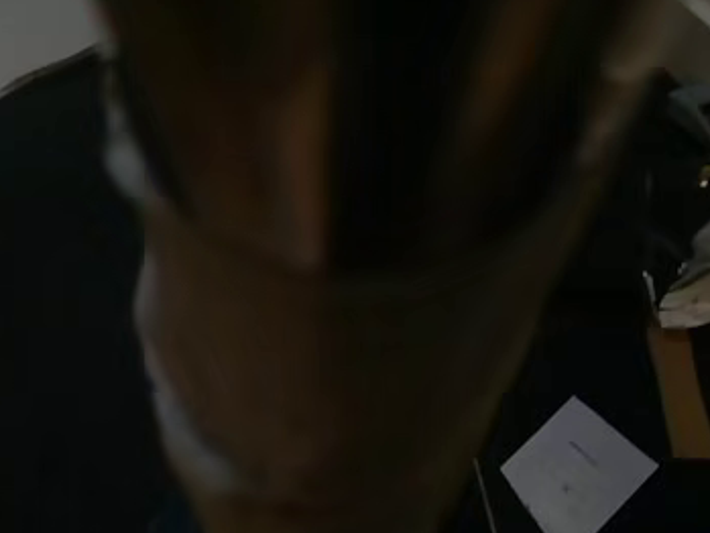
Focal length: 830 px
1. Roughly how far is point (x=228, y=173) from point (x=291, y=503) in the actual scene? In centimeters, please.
2.3
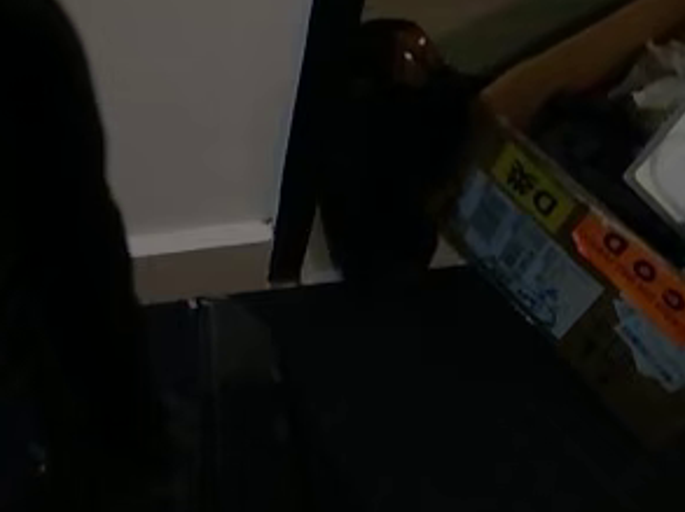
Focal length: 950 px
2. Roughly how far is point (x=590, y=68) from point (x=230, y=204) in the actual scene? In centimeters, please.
35.1
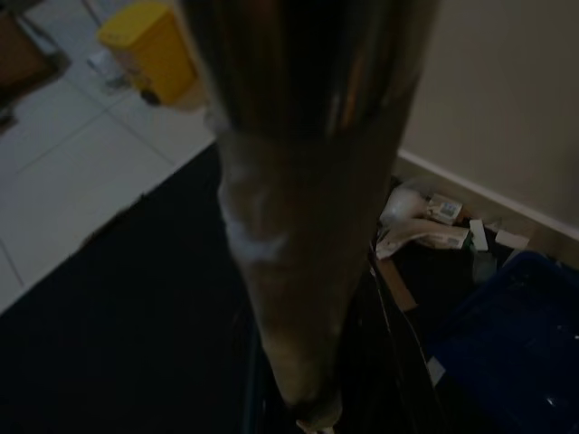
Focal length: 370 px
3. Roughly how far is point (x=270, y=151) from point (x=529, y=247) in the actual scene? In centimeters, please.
84.7
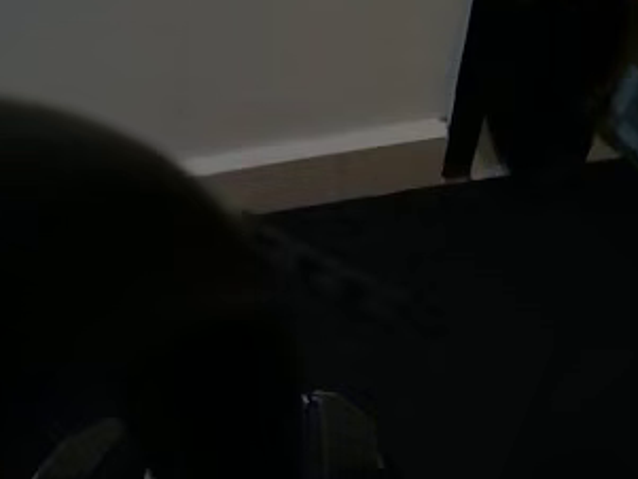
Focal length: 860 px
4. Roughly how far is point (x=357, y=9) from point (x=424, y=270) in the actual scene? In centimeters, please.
26.6
